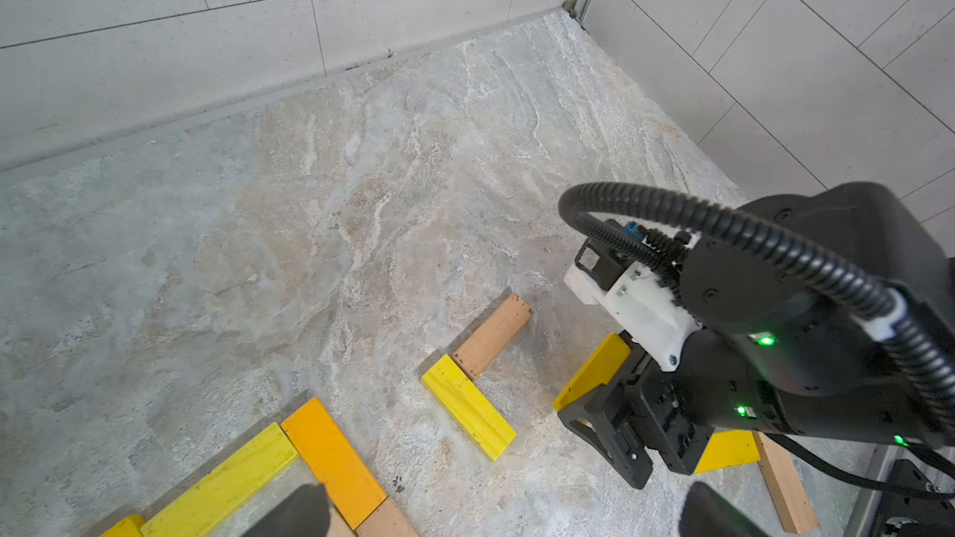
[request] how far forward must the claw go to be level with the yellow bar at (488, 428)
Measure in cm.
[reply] 16.5 cm.
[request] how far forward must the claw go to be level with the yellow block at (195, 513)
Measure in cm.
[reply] 8.9 cm.
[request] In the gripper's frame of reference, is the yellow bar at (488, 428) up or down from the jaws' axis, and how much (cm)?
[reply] Down: 15.4 cm.
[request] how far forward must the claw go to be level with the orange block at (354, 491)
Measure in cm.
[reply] 11.2 cm.
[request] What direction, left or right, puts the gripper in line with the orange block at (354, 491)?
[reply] Left.
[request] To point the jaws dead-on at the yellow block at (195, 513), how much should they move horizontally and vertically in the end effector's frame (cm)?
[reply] Left: 19.9 cm, then down: 14.4 cm.
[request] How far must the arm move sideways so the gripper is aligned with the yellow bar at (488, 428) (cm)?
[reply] Left: 1.3 cm.
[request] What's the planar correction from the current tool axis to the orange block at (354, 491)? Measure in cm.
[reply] Left: 10.6 cm, then down: 15.5 cm.
